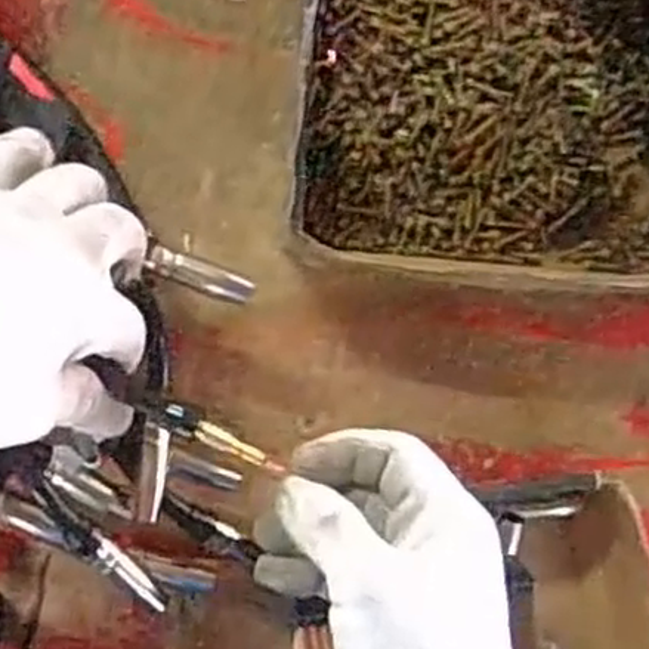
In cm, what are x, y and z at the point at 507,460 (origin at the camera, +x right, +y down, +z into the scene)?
(10.5, 7.8, 61.2)

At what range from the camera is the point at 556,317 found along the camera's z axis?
0.618 metres

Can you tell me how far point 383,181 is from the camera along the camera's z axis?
0.592m

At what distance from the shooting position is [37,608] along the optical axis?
23.24 inches

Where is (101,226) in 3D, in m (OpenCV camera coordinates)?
(-0.095, -0.042, 0.453)

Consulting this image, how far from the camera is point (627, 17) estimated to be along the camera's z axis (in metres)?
0.605

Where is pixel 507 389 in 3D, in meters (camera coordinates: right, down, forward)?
(0.106, 0.037, 0.616)

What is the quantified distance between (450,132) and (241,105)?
0.119 meters

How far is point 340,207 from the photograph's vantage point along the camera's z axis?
0.591 meters

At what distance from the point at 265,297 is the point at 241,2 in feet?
0.554

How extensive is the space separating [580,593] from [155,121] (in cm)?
36.3

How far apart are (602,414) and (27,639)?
1.144 feet

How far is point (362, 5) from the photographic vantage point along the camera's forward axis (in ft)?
1.895

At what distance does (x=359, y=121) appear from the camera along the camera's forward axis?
0.581 meters

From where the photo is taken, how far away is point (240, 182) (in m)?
0.605

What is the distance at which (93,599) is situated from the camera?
59.3cm

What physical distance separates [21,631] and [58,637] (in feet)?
0.067

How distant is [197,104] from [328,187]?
0.301ft
